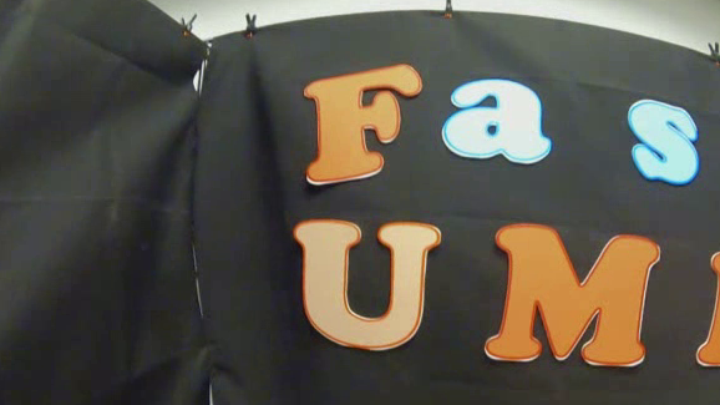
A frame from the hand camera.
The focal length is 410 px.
1. Give the depth of point x=400, y=371 relative to the camera.
About 763 millimeters.
2. Who's farther from the camera here, point x=617, y=386 or point x=180, y=267?
Point x=180, y=267 is further away.
3. Compute the depth of point x=486, y=180 in camera coordinates.
797 millimeters from the camera.
4. what is distance of point x=441, y=362 to the camera
It's 741 millimeters away.
5. Which is the more distant of point x=84, y=186 and point x=371, y=295?
Point x=371, y=295 is the more distant one.
